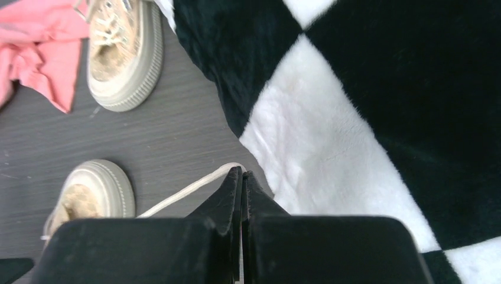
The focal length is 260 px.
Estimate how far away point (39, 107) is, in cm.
42.4
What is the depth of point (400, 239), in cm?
3.4
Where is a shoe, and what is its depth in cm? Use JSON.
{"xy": [126, 35], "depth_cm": 33.9}
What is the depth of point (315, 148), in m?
0.17
